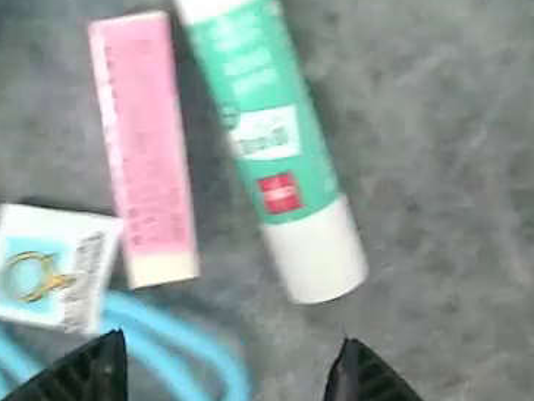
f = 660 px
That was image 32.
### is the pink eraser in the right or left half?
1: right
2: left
2: left

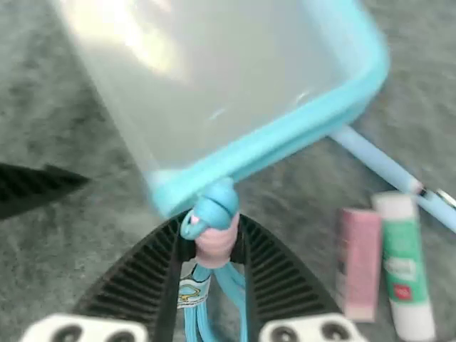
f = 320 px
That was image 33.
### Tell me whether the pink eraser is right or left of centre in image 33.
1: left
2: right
2: right

